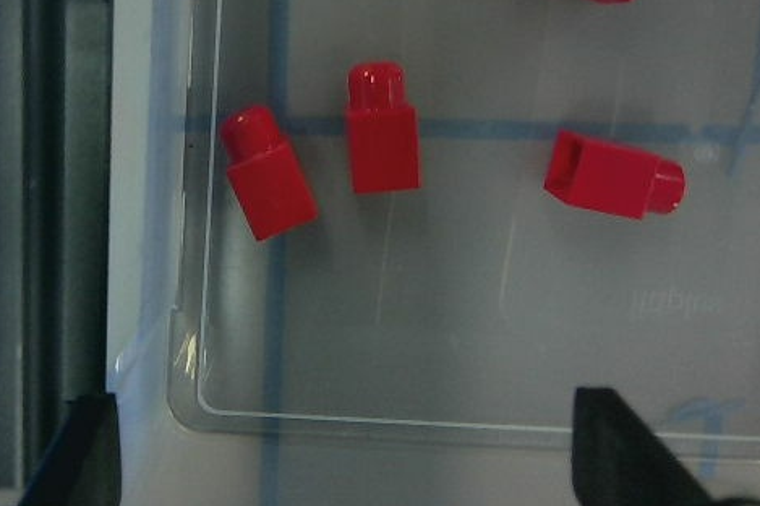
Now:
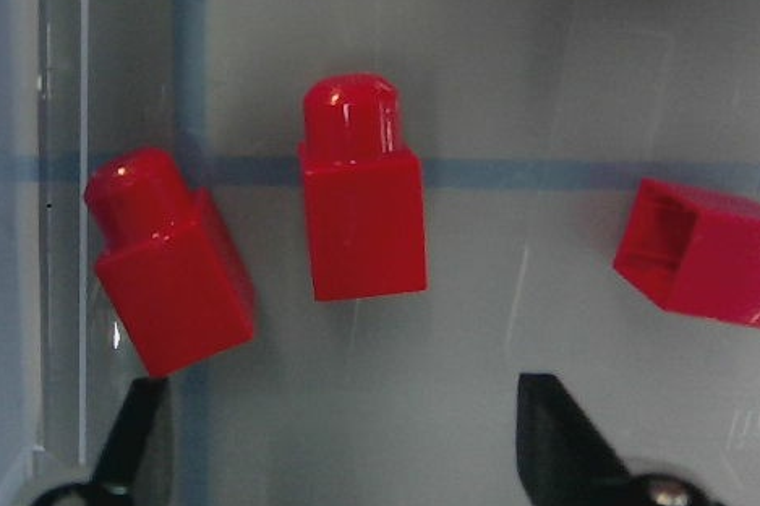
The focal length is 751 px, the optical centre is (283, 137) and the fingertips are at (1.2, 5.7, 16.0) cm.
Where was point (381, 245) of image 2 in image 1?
[393, 158]
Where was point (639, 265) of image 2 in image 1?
[559, 185]
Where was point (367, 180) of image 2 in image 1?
[383, 121]
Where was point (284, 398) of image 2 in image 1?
[333, 271]
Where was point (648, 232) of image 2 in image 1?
[564, 164]
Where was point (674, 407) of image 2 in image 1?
[591, 287]
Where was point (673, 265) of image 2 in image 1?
[572, 176]
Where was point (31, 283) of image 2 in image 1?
[179, 193]
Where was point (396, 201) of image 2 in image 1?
[402, 132]
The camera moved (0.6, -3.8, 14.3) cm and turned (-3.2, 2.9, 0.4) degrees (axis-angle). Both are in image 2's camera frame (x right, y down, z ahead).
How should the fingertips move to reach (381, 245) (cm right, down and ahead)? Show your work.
In image 1: (393, 158)
Lens distortion: small
Corrected for the turn = (393, 158) rotated by (3.2, -2.9, -0.4) degrees = (354, 115)
Disparity in y = 115 − 245 = -130 px
Pixels from centre = 115 − 137 = -22 px
Depth = (focal length × move down − pixels from centre × move ahead) / disparity = (751 × (-3.8) − (-22) × 14.3) / (-130) = (-2853.8 − (-314.6)) / (-130) = -2539.2 / (-130) = 19.5 cm
Right of the camera = (x − centre x) × depth / focal length = (381 − 283) × 19.5 / 751 = 2.5 cm
Down from the camera = (y − centre y) × depth / focal length = (245 − 137) × 19.5 / 751 = 2.8 cm
Offset = (right, down, depth) − fingertips = (2.5, 2.8, 19.5) − (1.2, 5.7, 16.0) = (1.3, -2.9, 3.5) cm
Between the fingers? no
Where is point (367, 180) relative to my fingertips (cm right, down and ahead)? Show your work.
In image 1: (383, 121)
Lens distortion: small
Corrected for the turn = (383, 121) rotated by (3.2, -2.9, -0.4) degrees = (344, 79)
Disparity in y = 79 − 180 = -101 px
Pixels from centre = 79 − 137 = -58 px
Depth = (focal length × move down − pixels from centre × move ahead) / disparity = (751 × (-3.8) − (-58) × 14.3) / (-101) = (-2853.8 − (-829.4)) / (-101) = -2024.4 / (-101) = 20.0 cm
Right of the camera = (x − centre x) × depth / focal length = (367 − 283) × 20.0 / 751 = 2.2 cm
Down from the camera = (y − centre y) × depth / focal length = (180 − 137) × 20.0 / 751 = 1.1 cm
Offset = (right, down, depth) − fingertips = (2.2, 1.1, 20.0) − (1.2, 5.7, 16.0) = (1.0, -4.6, 4.0) cm
Between the fingers? no
